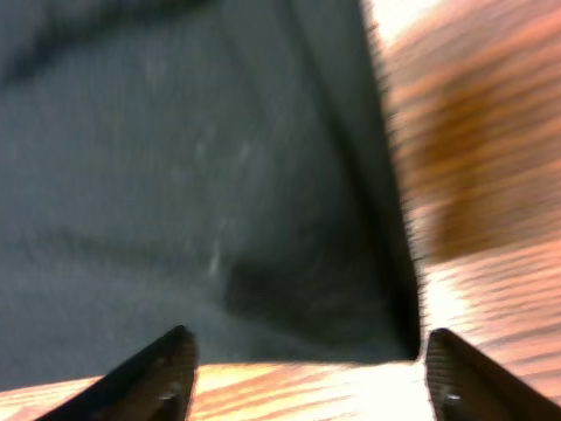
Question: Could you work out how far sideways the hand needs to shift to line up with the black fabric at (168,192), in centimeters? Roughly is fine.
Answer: About 5 cm to the left.

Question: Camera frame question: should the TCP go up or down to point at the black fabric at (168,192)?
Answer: Camera frame says up.

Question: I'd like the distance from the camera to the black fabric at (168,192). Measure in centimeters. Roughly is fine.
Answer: 13 cm.

